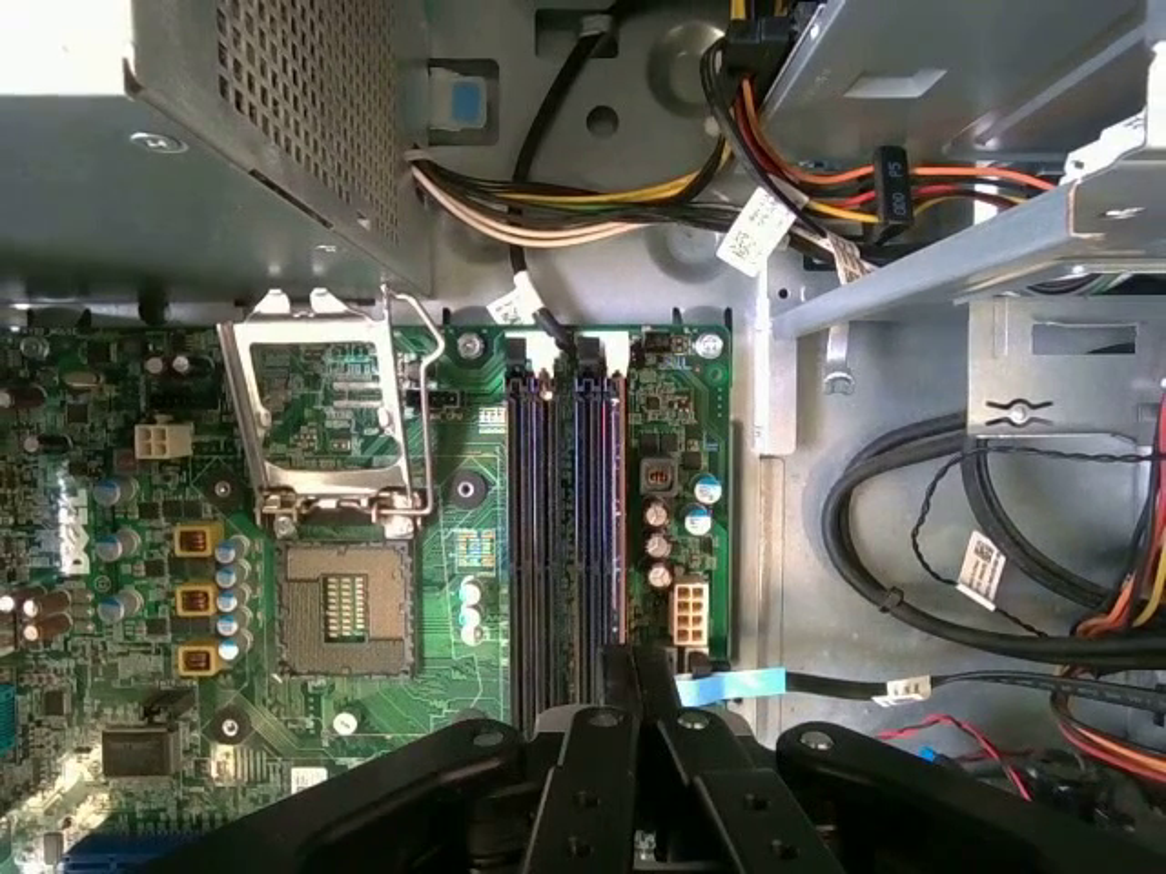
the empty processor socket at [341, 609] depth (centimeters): 22.0
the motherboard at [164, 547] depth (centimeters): 22.0
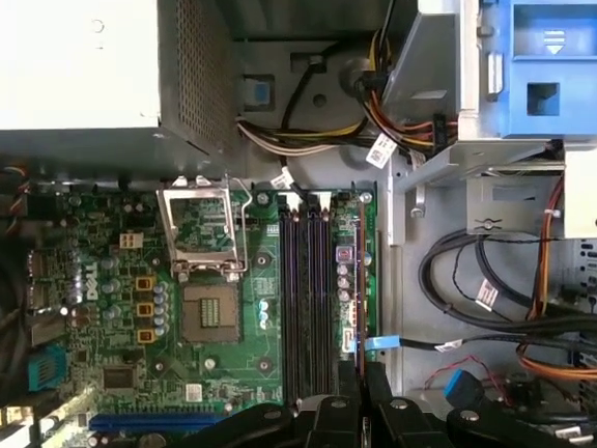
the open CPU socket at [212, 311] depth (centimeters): 28.9
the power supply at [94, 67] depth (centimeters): 14.3
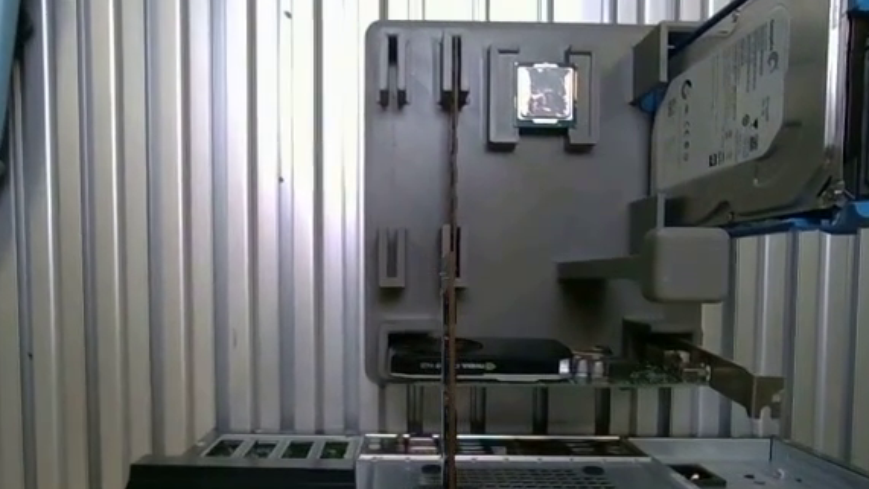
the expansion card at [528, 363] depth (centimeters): 29.4
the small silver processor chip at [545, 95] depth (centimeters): 34.5
